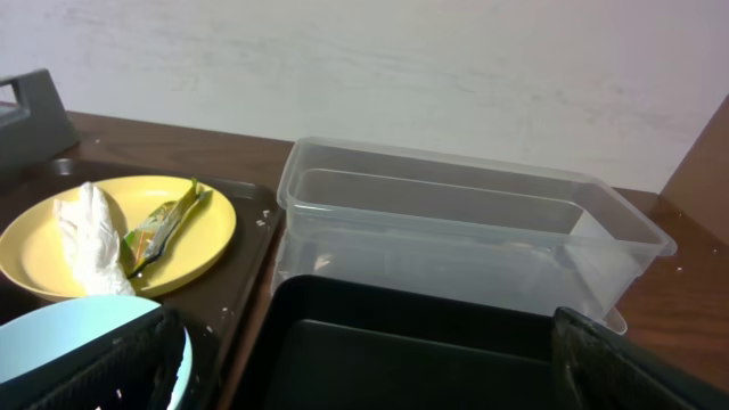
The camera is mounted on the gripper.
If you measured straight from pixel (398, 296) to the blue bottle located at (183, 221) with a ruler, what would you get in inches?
Not found

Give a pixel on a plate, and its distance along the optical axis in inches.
(205, 228), 14.3 inches

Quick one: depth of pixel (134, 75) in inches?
22.2 inches

